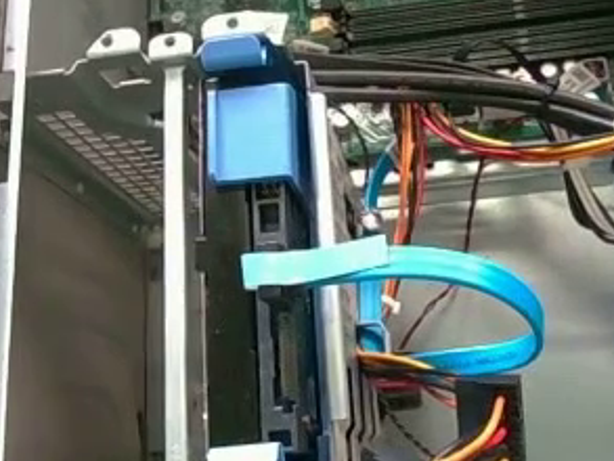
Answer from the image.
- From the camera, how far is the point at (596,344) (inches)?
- about 13.3 in
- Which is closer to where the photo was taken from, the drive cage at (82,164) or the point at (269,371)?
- the point at (269,371)
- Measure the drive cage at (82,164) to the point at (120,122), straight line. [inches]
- about 1.6 in
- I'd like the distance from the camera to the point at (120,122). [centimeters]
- about 26.7 cm
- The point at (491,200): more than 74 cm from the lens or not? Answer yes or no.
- no
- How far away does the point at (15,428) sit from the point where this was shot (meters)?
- about 0.201 m
